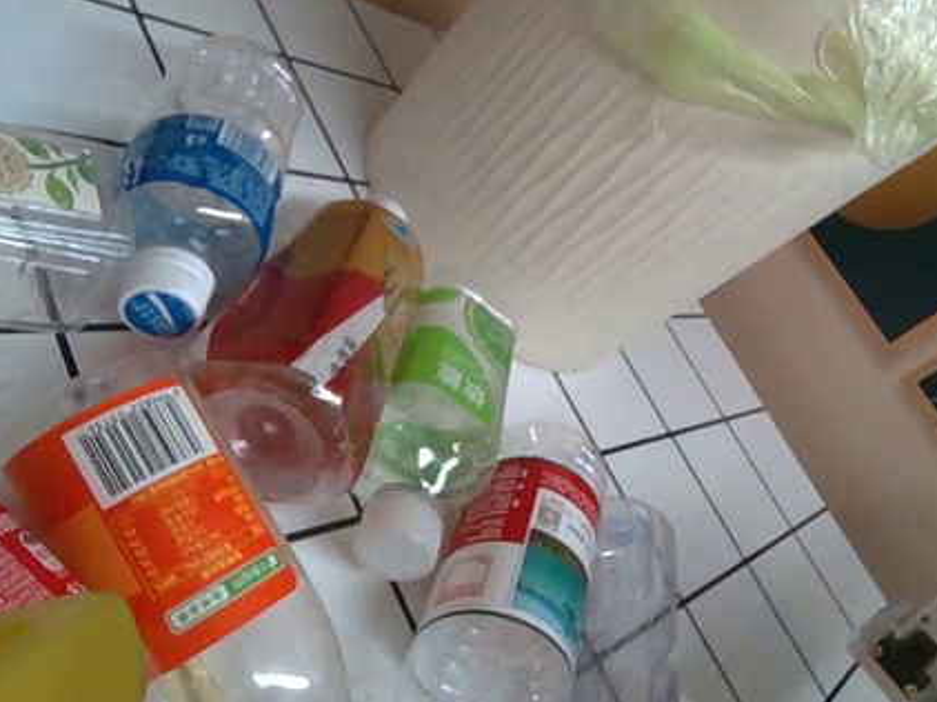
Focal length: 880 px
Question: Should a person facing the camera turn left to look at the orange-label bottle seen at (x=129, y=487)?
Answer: no

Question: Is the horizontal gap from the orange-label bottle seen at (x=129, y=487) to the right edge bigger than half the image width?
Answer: yes

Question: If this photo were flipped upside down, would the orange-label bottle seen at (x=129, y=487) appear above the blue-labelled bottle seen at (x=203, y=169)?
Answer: yes

